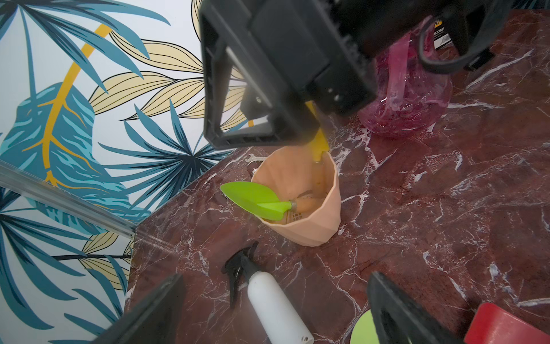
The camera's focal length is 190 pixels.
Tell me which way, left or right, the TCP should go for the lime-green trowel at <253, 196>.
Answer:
Left
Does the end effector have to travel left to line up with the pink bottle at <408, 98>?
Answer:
No
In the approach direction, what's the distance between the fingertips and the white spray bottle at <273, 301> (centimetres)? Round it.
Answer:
11 centimetres
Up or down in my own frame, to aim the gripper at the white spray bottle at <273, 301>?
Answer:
Down
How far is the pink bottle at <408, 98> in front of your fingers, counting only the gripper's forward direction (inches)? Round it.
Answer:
12 inches
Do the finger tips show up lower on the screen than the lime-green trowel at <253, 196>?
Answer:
Yes
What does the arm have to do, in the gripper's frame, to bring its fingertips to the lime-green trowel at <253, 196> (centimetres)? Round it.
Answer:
Left 3 centimetres; down 8 centimetres; forward 18 centimetres
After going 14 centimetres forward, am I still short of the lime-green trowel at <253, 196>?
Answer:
Yes
